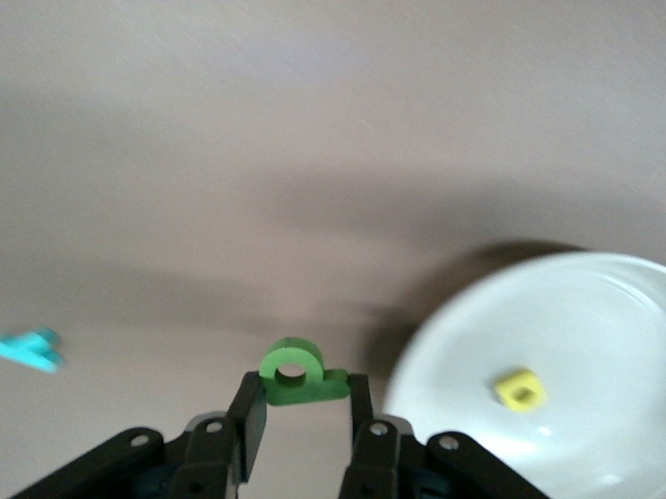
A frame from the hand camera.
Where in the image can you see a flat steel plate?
I don't see the flat steel plate anywhere in the frame.

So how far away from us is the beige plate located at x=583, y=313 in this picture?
230 millimeters

